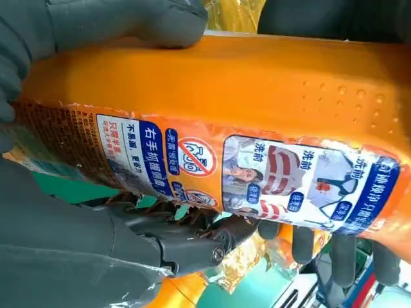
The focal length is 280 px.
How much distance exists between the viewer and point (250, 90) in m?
0.093

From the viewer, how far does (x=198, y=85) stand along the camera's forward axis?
97mm

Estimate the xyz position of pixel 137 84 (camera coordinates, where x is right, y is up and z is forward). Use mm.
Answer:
(-25, 26, 103)

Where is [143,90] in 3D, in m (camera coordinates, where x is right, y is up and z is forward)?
(-0.023, 0.023, 0.102)

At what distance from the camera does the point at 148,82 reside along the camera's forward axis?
102 millimetres

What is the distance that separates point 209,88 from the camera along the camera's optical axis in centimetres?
9.6

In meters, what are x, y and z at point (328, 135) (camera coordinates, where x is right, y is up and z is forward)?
(0.038, 0.006, 0.085)

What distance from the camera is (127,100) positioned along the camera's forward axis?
0.103m

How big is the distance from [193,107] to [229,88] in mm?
14

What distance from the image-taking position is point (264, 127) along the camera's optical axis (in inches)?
3.54

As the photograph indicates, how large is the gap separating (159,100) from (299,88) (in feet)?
0.157

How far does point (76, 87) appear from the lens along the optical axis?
0.109 meters

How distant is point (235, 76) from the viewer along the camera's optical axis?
0.310 ft

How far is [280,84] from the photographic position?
0.296 ft

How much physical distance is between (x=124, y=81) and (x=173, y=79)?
0.064 ft
